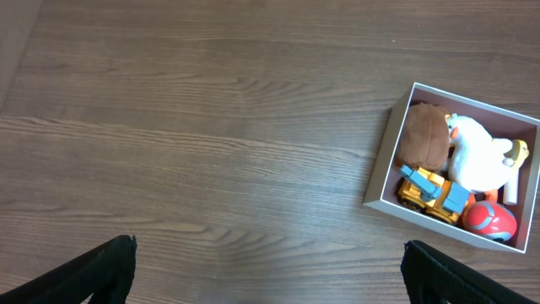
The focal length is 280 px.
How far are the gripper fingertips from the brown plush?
approx. 37.8 centimeters

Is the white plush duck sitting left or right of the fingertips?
right

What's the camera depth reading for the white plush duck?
approx. 40.4 centimeters

